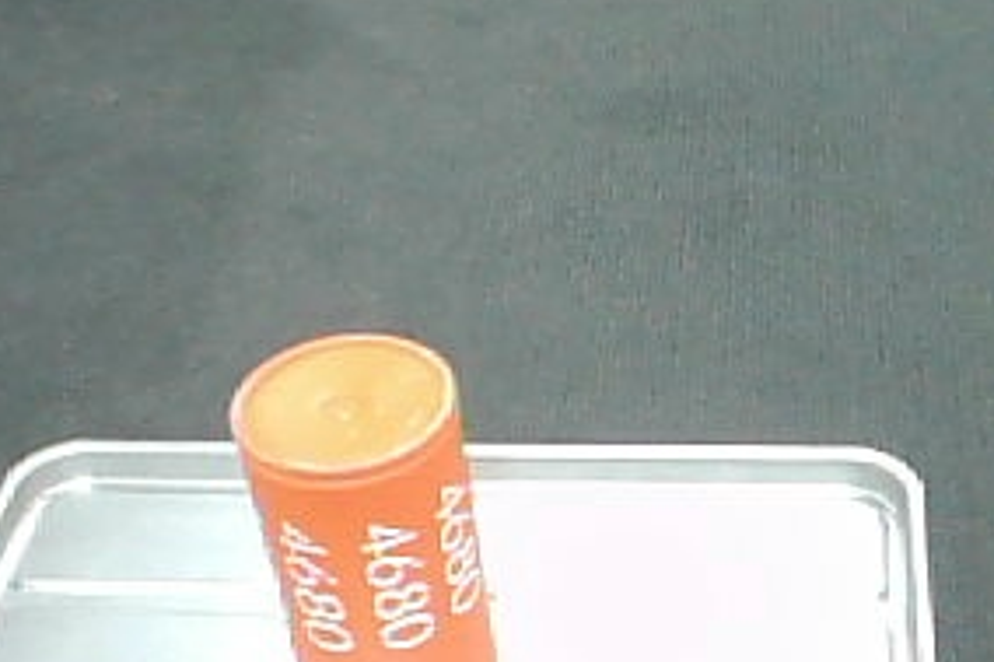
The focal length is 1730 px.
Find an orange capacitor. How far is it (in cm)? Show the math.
Location: (351, 418)
Opposite edges: (272, 554), (473, 523)
Span in the image = sqrt((473 - 272)^2 + (554 - 523)^2) = 203 px
Actual span: about 4.1 cm
Distance = focal length * actual span / span in the image = 1730 * 4.1 / 203 = 34.9 cm
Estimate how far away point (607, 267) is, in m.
0.53
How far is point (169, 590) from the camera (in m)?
0.43
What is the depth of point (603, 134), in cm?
58.1
